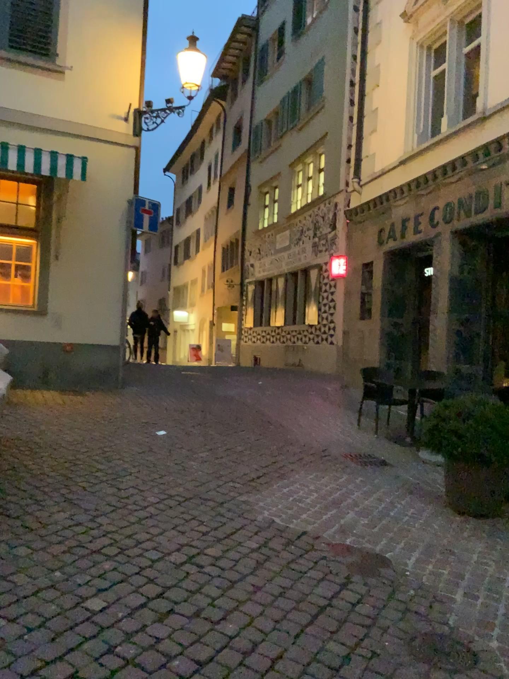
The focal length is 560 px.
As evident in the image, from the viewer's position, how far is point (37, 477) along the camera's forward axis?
410 cm

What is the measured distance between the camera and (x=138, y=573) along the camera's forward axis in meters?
2.85

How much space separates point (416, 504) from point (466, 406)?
86cm

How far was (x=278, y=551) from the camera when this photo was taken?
3.30m

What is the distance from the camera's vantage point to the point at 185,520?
3.62 metres

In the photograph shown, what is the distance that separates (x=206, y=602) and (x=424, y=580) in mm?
1254

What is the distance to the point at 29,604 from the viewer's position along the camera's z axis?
245cm

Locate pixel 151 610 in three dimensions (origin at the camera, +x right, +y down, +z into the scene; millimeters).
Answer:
(-462, 1253, 2539)

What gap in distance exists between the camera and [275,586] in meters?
2.88

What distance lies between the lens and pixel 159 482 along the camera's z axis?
14.1ft

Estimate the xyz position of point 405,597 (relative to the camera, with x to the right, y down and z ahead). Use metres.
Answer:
(0.79, 1.37, 2.92)

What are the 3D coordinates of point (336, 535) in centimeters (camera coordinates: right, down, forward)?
(54, 131, 363)

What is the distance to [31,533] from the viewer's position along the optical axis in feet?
10.4

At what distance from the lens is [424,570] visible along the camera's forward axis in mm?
3244
